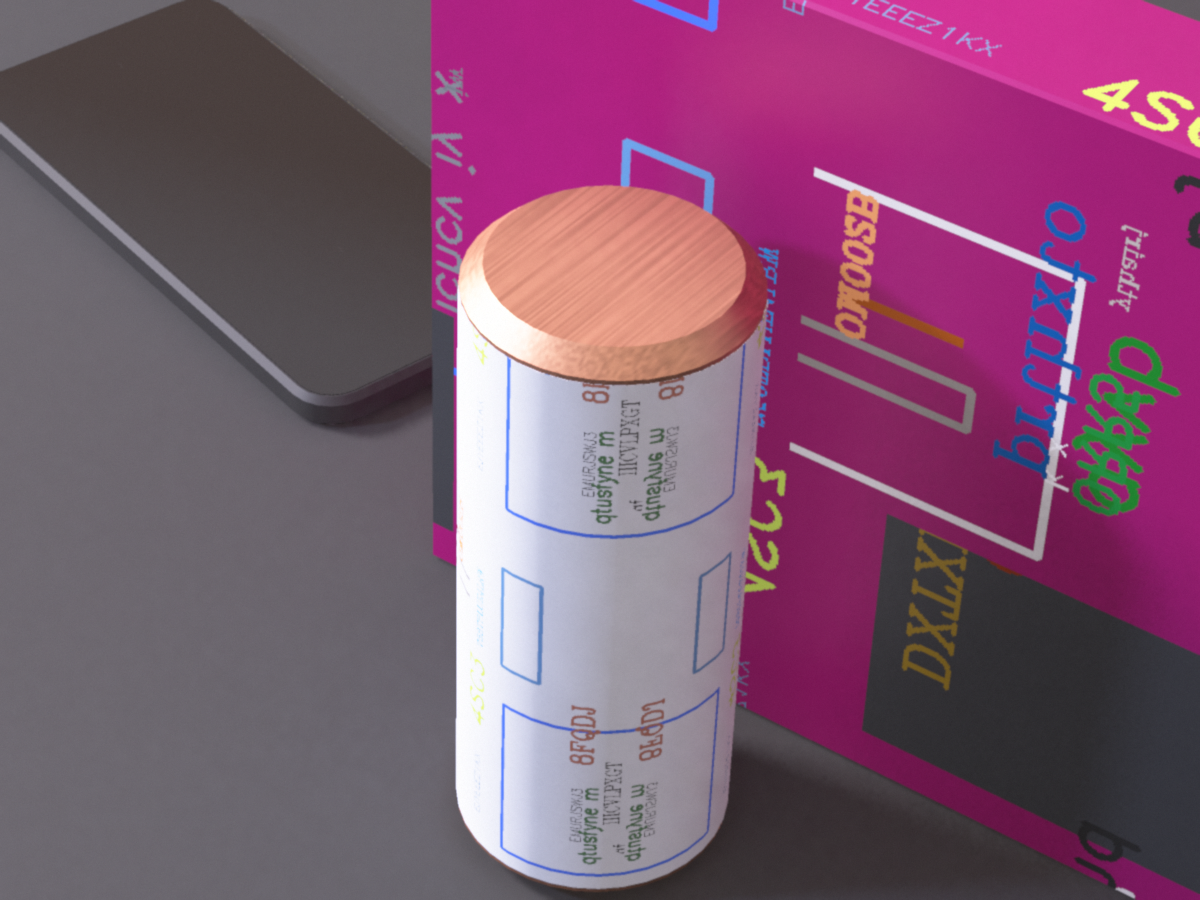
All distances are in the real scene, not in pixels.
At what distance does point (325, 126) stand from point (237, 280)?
0.210 ft

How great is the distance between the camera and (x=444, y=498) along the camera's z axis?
694 mm

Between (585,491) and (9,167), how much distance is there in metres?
0.291

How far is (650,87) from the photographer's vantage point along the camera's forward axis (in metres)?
0.595

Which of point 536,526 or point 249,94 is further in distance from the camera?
point 249,94

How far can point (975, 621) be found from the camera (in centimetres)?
62.2

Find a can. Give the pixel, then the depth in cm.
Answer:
(603,530), 57.1 cm

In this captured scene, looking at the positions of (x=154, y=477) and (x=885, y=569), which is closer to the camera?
(x=885, y=569)

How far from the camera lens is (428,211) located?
786mm

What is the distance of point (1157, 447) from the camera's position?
1.879 ft

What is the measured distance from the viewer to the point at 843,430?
615mm

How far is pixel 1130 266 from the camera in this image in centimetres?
55.4

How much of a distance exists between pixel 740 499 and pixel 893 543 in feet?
0.162

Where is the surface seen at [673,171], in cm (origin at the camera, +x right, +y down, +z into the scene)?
(1.3, -5.1, 60.3)

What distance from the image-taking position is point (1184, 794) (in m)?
0.615

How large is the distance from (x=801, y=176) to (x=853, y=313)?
28 mm

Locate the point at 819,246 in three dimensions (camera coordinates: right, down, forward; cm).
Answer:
(3.9, -3.6, 59.3)
